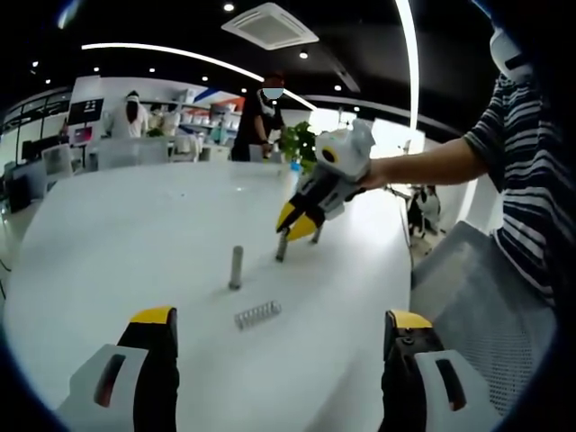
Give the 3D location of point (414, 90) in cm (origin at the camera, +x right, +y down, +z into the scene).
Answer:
(226.2, -232.6, 213.7)

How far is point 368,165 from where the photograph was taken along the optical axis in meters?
0.257

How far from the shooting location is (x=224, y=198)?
53.3 cm

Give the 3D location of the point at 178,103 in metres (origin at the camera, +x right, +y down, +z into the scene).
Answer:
(-2.654, -3.000, 3.513)

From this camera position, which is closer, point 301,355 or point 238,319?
point 301,355

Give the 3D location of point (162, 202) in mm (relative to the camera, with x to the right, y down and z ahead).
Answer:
(-314, -52, 415)

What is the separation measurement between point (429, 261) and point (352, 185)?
0.881 ft

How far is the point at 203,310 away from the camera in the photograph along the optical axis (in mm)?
181

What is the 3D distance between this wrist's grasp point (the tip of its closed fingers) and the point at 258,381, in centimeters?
8.3

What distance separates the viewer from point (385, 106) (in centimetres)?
366.6

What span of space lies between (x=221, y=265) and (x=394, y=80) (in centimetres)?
451.9

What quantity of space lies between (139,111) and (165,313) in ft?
8.196

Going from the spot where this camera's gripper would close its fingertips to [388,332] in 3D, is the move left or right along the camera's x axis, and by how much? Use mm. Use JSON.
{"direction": "right", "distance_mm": 56}

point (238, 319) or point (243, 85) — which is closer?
point (238, 319)

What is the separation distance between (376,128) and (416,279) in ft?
17.338

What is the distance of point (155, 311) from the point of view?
7.9cm

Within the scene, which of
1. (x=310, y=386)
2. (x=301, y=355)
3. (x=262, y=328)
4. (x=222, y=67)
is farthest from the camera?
(x=222, y=67)

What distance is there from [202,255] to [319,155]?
0.234 meters

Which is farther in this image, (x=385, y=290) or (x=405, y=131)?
(x=405, y=131)

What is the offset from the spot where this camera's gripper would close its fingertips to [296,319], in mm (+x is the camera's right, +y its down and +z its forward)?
(10, 53, 85)

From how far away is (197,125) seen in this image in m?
3.957

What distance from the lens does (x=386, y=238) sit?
506 mm

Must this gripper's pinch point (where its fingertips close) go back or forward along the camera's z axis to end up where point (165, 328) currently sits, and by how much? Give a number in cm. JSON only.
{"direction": "back", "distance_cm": 4.7}

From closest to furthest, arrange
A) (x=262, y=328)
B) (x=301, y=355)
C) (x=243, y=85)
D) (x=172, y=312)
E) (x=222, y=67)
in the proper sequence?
(x=172, y=312), (x=301, y=355), (x=262, y=328), (x=222, y=67), (x=243, y=85)

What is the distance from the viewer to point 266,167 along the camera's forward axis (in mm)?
1294

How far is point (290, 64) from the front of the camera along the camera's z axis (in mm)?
3260

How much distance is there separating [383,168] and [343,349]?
0.907ft
